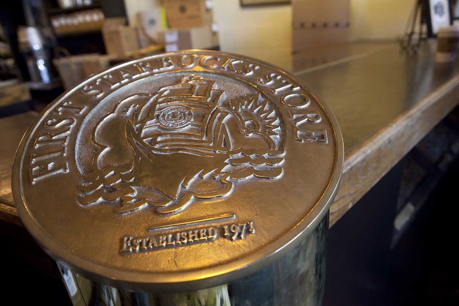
Comparing how far the wicker basket and the small circular emblem are from the camera, the farther is the wicker basket.
